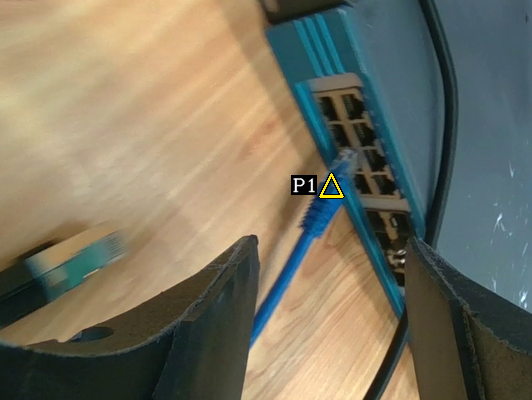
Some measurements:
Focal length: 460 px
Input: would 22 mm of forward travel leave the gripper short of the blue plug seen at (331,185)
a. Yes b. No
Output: a
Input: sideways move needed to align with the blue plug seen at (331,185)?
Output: 1 mm to the left.
